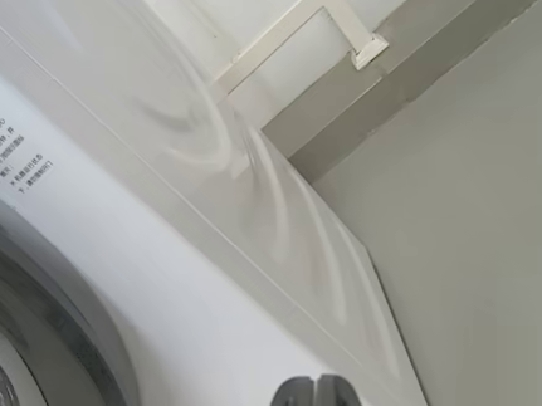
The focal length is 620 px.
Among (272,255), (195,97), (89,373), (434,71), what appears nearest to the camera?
(89,373)

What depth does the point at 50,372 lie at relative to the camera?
0.399 metres

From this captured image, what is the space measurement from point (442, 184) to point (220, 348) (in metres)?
0.581

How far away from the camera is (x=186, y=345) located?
442mm

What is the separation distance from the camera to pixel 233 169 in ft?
1.993

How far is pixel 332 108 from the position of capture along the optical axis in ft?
3.993

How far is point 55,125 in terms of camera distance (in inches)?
14.78

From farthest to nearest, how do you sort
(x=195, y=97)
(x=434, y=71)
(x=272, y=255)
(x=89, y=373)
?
(x=434, y=71)
(x=195, y=97)
(x=272, y=255)
(x=89, y=373)

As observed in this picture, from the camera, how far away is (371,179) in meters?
1.096

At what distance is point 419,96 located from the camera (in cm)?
119.5

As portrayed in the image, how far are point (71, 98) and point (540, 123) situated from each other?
67.0 cm

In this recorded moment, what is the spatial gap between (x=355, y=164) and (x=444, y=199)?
0.302 meters

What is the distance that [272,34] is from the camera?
126.3 cm

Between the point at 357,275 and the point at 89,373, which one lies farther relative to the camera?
the point at 357,275

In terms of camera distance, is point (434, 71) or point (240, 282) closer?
point (240, 282)

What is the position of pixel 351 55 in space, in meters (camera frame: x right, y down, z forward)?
(0.159, -0.282, 1.315)

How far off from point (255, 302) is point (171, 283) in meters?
0.060

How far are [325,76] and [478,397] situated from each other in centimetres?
88.7

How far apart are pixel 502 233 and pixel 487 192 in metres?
0.090

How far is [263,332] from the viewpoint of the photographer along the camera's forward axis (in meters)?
0.442

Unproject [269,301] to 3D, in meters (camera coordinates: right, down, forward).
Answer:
(-0.002, 0.071, 0.454)

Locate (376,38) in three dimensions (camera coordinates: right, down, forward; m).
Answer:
(0.197, -0.298, 1.245)

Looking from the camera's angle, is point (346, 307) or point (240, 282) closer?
point (240, 282)
